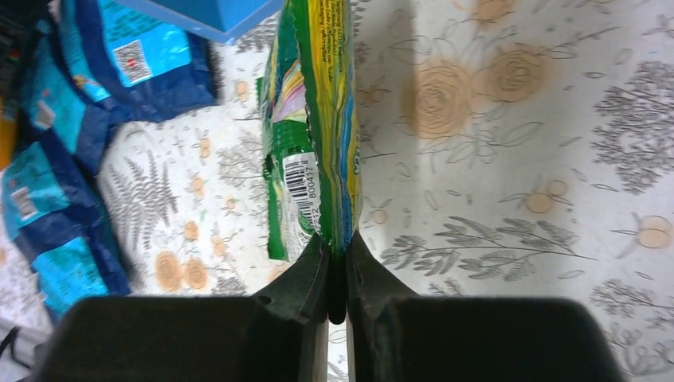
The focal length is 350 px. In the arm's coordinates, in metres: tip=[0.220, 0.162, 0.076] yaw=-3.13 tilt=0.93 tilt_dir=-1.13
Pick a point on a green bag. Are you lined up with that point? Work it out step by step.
Green bag: pixel (318, 95)
Where the gripper would land if lowered vertically: (397, 218)
Error right in the picture ≈ 0.012 m (measured parallel to the ground, though from here the point appears left of the landing spot)
Error up in the picture ≈ 0.053 m
Picture right, in the arm's axes = (cos(yaw), sin(yaw)) = (cos(-3.13), sin(-3.13)) = (-1.000, -0.012)
Picture up, in the arm's axes = (-sin(yaw), cos(yaw)) = (0.012, -1.000)
Move = error right · picture right + error up · picture up = 0.012 · (-1.000, -0.012) + 0.053 · (0.012, -1.000) = (-0.011, -0.053) m
Target = tip + move = (0.220, 0.162) + (-0.011, -0.053) = (0.209, 0.109) m
Distance to move = √((-0.011)² + (-0.053)²) = 0.054 m
Lined up (within 0.02 m)? 0.054 ≥ 0.02, so no
